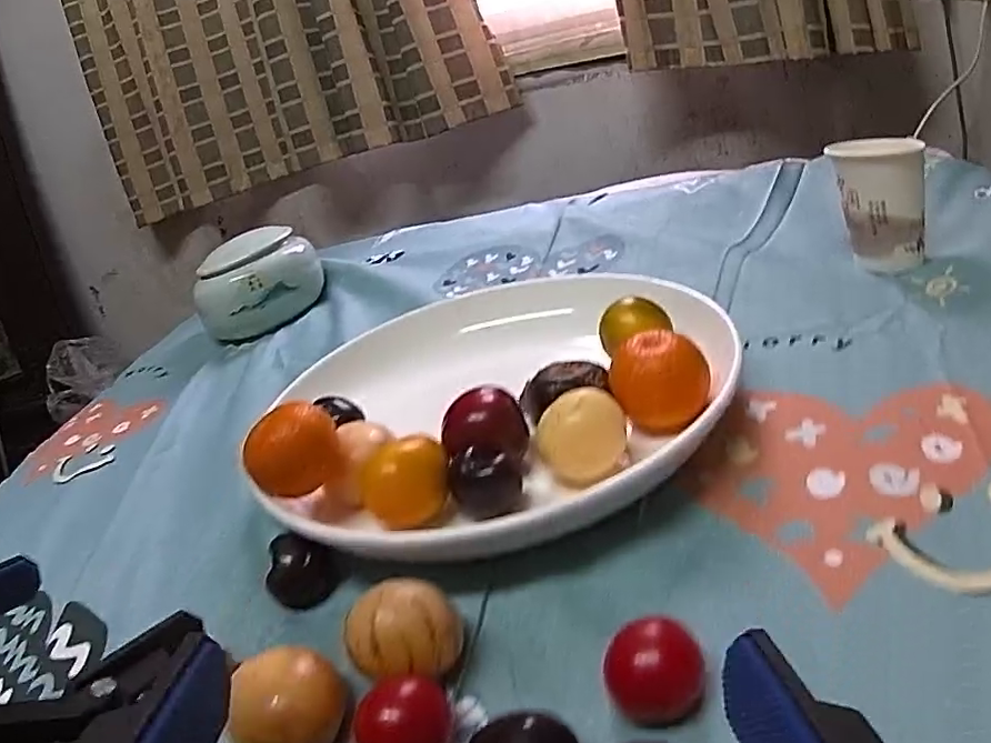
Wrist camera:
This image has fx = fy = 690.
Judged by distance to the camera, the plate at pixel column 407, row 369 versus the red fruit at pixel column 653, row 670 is farther.
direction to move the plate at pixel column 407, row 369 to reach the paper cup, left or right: right
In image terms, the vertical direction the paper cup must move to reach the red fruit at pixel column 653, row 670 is down.
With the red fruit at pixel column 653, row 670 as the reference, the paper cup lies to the right in the picture.
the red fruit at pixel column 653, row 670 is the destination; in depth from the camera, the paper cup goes closer
